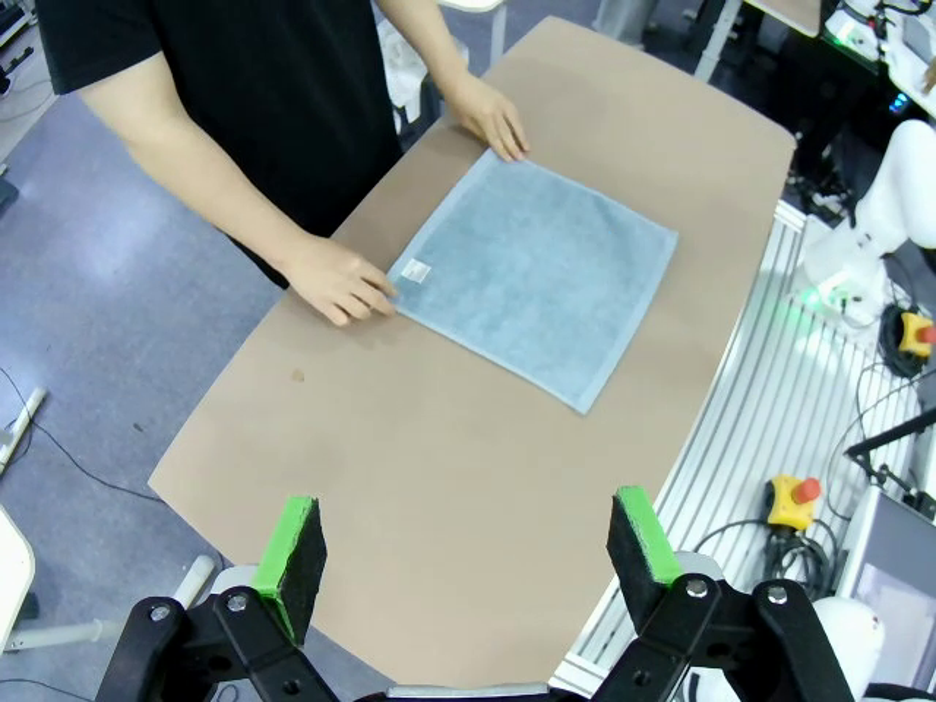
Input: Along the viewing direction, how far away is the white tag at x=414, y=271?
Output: Approx. 30.1 in
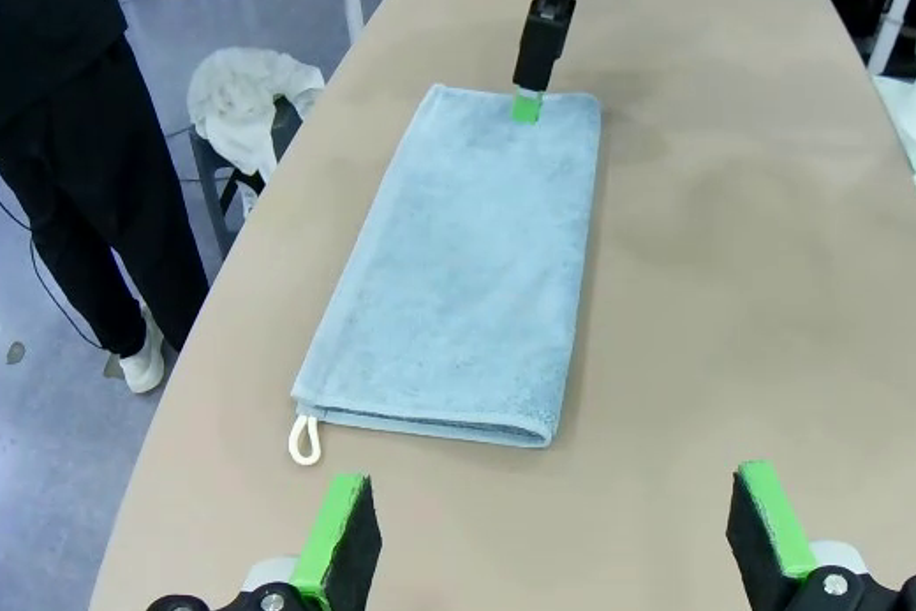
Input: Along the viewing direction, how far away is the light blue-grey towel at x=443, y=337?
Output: Approx. 16.9 in
